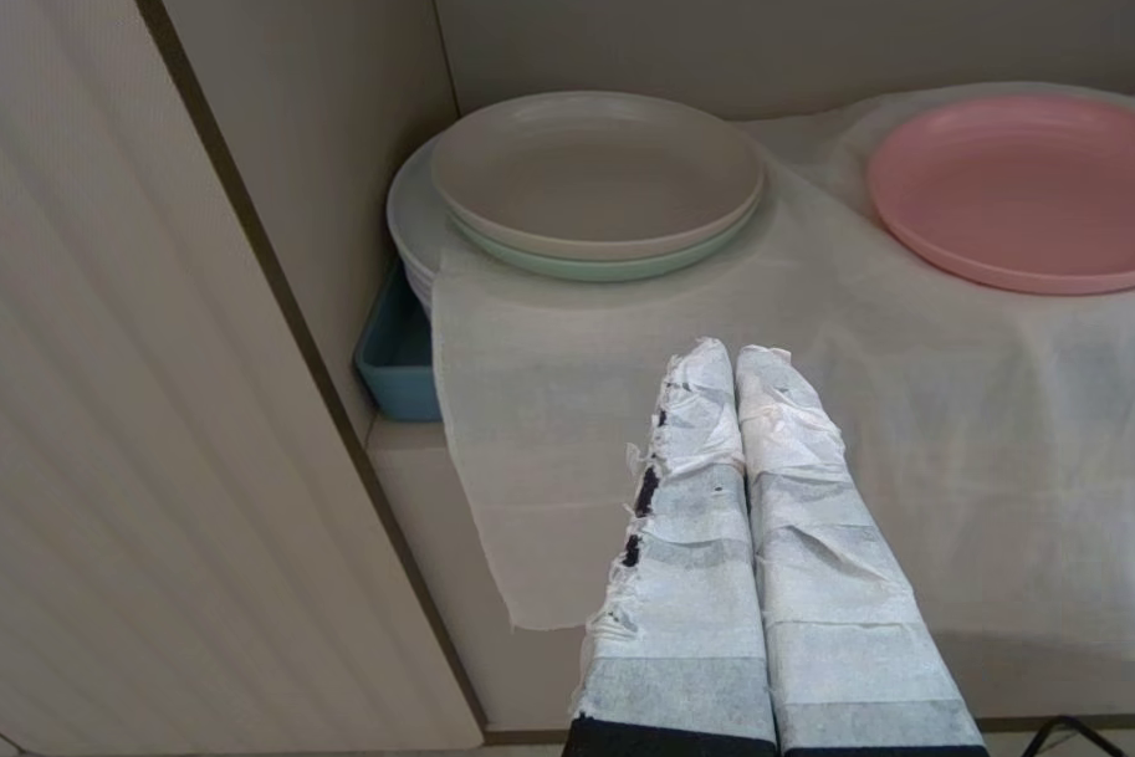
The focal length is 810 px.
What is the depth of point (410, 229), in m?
0.46
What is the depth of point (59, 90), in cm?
28.7
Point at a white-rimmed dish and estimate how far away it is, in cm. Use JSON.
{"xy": [583, 174], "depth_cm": 52.1}
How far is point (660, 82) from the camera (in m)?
0.65
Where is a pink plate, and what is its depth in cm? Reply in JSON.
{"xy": [1047, 193], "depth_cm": 49.4}
